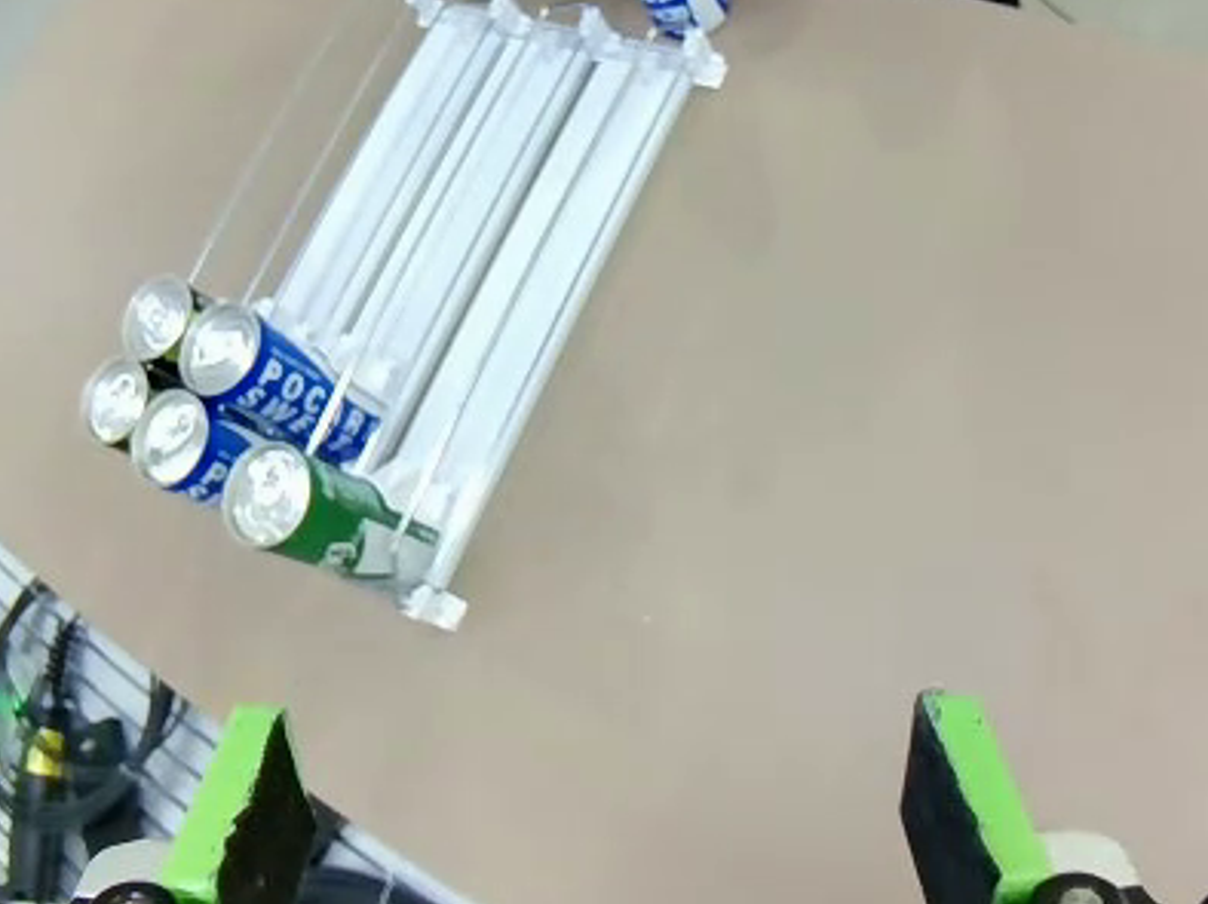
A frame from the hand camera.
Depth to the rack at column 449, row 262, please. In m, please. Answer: 0.688 meters
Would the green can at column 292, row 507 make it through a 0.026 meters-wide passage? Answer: no
